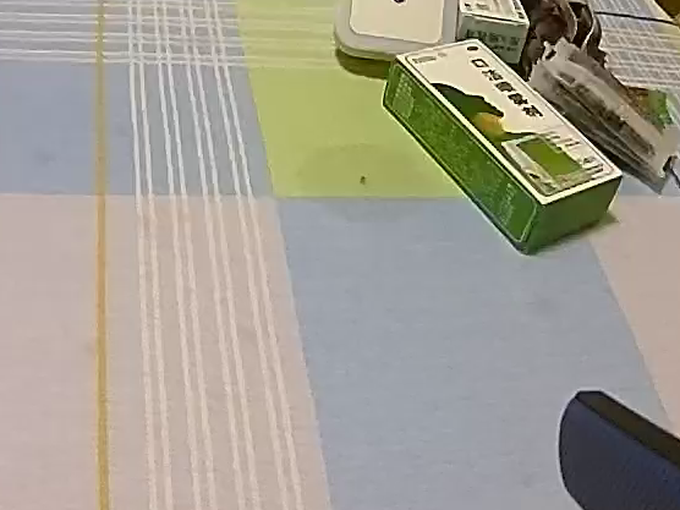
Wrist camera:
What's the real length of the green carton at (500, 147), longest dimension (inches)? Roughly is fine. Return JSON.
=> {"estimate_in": 5}
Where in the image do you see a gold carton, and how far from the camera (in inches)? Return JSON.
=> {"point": null, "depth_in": null}
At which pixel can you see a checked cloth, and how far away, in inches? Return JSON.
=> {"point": [163, 257], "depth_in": 14}
